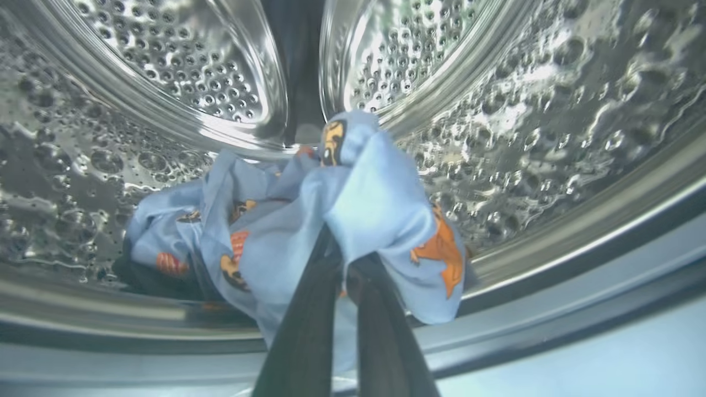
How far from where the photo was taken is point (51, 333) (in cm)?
12.1
